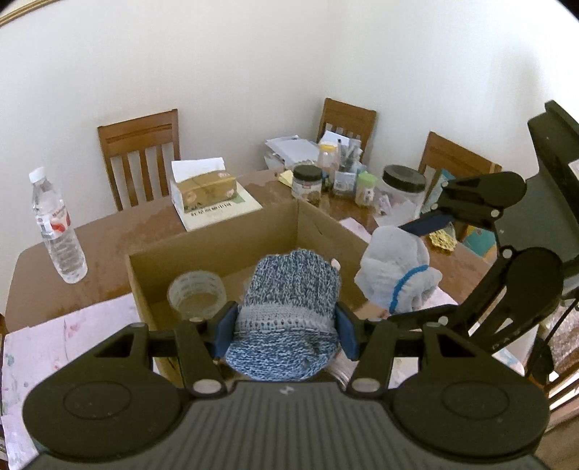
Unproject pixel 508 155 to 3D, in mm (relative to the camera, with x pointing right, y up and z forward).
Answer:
(894, 353, 767)

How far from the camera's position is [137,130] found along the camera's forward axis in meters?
1.00

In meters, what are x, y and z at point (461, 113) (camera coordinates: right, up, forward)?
(0.749, 0.556, 0.874)

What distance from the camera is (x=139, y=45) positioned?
2.641 ft

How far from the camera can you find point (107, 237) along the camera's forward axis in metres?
0.50

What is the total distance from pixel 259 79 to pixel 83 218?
45.24 inches

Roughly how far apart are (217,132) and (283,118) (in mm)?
410

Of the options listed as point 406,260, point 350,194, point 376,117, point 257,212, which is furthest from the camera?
point 376,117

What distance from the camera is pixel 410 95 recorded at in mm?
1047

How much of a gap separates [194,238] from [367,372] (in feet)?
1.10

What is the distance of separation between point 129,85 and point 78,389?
4.227 feet

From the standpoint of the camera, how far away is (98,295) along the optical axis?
377 mm

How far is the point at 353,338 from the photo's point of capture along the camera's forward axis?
103mm

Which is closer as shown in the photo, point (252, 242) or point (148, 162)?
point (252, 242)

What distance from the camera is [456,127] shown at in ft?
3.03

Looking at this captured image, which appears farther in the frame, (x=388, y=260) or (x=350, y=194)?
(x=350, y=194)

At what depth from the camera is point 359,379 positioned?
6.1 centimetres

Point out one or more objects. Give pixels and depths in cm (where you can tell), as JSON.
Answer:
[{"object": "open cardboard box", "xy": [214, 239], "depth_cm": 38.3}, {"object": "tissue box", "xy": [205, 188], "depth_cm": 54.6}, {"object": "rolled blue-and-white knit sock", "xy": [290, 304], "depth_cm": 13.1}, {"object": "water bottle", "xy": [58, 235]}]
